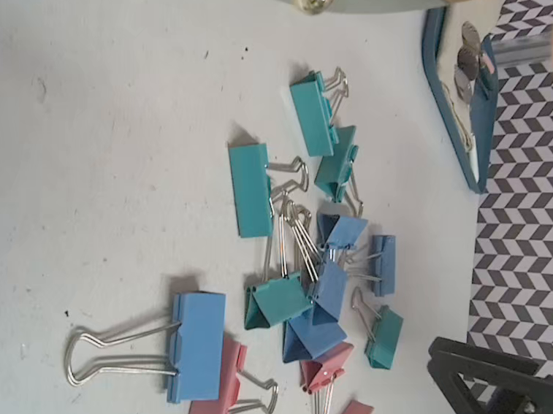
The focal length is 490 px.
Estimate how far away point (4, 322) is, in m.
0.18
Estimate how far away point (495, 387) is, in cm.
33.7
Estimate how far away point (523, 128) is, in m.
0.84
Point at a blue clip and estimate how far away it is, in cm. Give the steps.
Location: (199, 307)
Edges: (168, 346), (222, 349)
Apparent size = sqrt((222 - 168)^2 + (349 - 346)^2) = 54 px
Physical size ≈ 2.8 cm
Distance = focal length * physical size / apparent size = 490 * 2.8 / 54 = 25.4 cm
